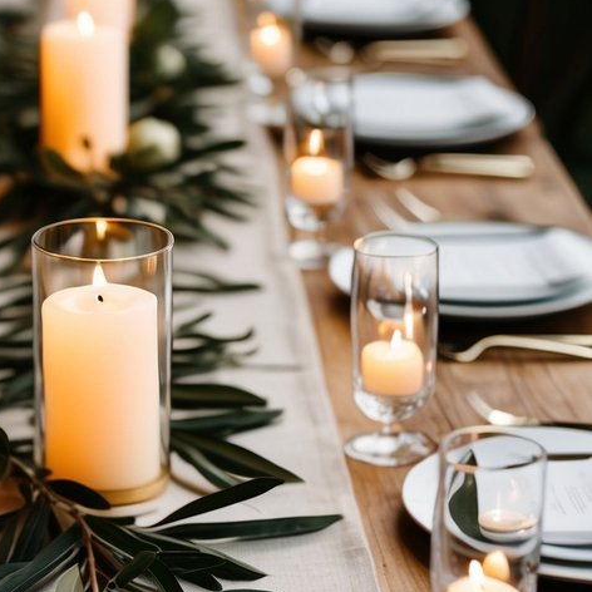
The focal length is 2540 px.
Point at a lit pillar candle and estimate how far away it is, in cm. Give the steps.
Position in the image: (102, 386)
Opposite edges: (95, 267), (108, 491)
Size in pixels = sqrt((108 - 95)^2 + (491 - 267)^2) = 224 px
Physical size: about 15.3 cm
Distance = focal length * physical size / size in pixels = 2540 * 15.3 / 224 = 173.5 cm
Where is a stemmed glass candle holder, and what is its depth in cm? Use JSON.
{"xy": [484, 576], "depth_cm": 149.6}
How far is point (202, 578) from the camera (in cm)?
165.1
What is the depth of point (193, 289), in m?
2.146
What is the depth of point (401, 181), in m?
2.501
